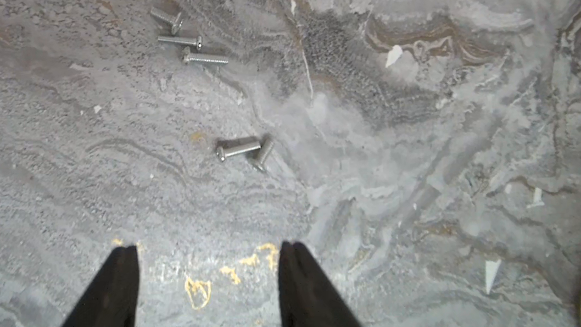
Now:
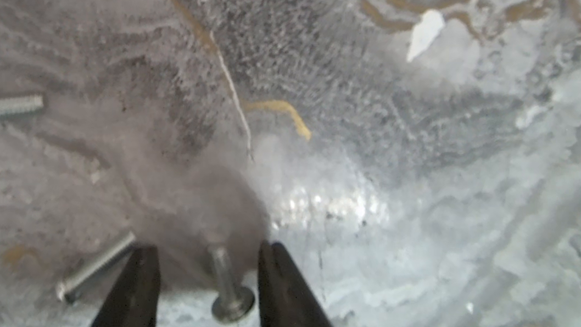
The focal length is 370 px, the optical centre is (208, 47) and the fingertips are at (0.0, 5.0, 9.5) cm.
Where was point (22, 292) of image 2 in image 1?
[194, 157]
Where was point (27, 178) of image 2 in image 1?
[209, 97]
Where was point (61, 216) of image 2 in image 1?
[221, 119]
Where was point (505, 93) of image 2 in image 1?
[430, 89]
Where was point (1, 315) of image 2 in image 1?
[182, 169]
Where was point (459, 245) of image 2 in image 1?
[409, 168]
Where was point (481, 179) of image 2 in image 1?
[419, 133]
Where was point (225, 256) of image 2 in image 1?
[295, 154]
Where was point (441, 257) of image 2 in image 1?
[400, 173]
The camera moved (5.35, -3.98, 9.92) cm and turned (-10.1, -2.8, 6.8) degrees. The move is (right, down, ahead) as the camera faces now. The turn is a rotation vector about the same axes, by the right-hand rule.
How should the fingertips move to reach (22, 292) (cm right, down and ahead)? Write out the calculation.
Match in image 1: (194, 157)
Lens distortion: small
Corrected for the turn = (194, 157) rotated by (10.1, 2.8, -6.8) degrees = (221, 89)
Disparity in y = 89 - 292 = -203 px
Pixels from centre = 89 - 47 = 42 px
Depth = (focal length · move down - pixels from centre · move ahead) / disparity = (370 · (-3.98) - 42 · 9.92) / (-203) = (-1472.6 - 416.64) / (-203) = -1889.24 / (-203) = 9.3 cm
Right of the camera ≈ -4.7 cm
Down from the camera ≈ 5.8 cm
From the fingertips = (right, down, depth) - fingertips = (-4.7, 5.8, 9.3) - (0.0, 5.0, 9.5) = (-4.7, 0.8, -0.2) cm
If I closed now, would that point be between the fingertips? maybe
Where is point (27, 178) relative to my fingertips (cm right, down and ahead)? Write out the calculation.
Match in image 1: (209, 97)
Lens distortion: small
Corrected for the turn = (209, 97) rotated by (10.1, 2.8, -6.8) degrees = (229, 30)
Disparity in x = 229 - 27 = 202 px
Pixels from centre = 229 - 208 = 21 px
Depth = (focal length · move right - pixels from centre · move ahead) / disparity = (370 · 5.35 - 21 · 9.92) / 202 = (1979.5 - 208.32) / 202 = 1771.18 / 202 = 8.8 cm
Right of the camera ≈ -4.3 cm
Down from the camera ≈ 2.9 cm
From the fingertips = (right, down, depth) - fingertips = (-4.3, 2.9, 8.8) - (0.0, 5.0, 9.5) = (-4.3, -2.1, -0.7) cm
If I closed now, would that point be between the fingertips? no
